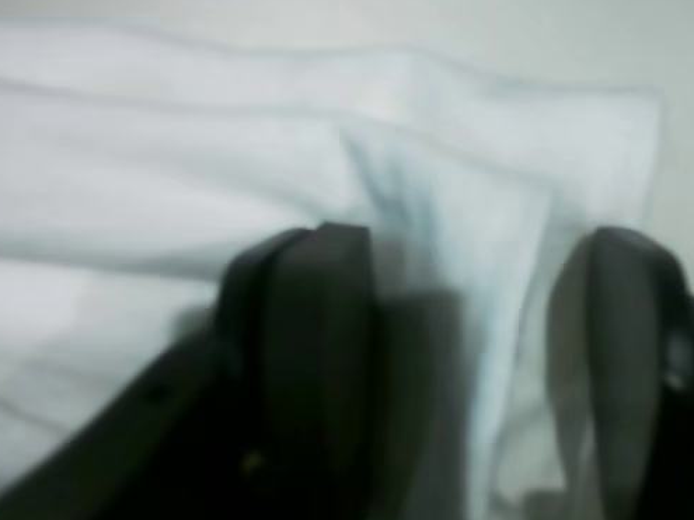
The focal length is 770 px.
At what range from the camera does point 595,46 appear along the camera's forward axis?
0.415 ft

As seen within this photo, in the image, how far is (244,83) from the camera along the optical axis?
126mm

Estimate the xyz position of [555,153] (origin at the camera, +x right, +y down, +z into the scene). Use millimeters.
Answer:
(35, -18, 124)

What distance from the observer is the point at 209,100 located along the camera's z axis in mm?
126

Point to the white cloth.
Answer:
[42, 236]

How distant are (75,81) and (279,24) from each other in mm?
31

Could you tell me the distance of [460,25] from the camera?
125 mm

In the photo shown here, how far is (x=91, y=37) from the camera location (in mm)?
126

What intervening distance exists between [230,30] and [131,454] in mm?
73

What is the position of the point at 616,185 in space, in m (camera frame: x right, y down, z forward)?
(0.046, -0.013, 0.125)

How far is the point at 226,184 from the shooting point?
4.88 inches

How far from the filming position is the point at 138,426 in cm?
8.0

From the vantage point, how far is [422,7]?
125mm

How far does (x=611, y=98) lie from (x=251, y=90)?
5.8 cm
